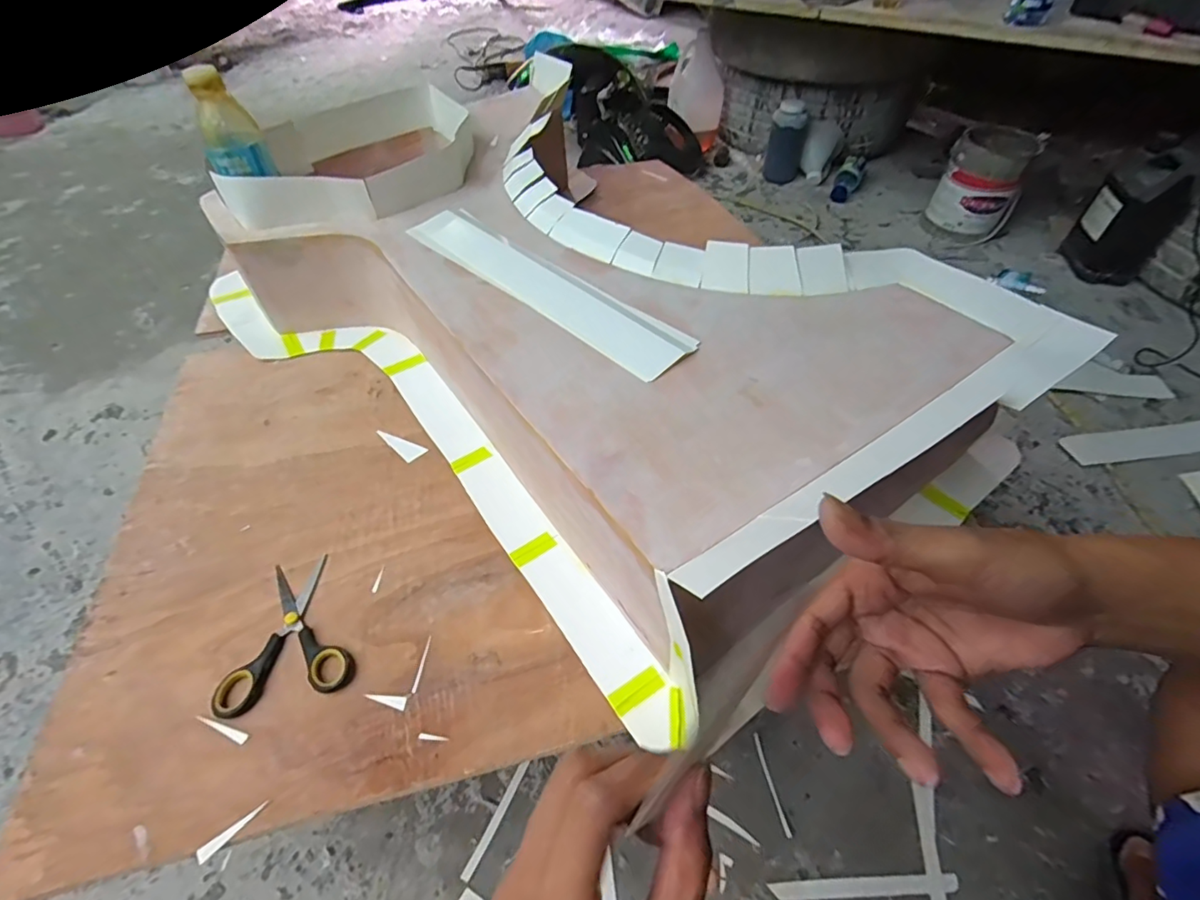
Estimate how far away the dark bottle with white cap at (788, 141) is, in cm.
147.9
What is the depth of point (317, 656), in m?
0.431
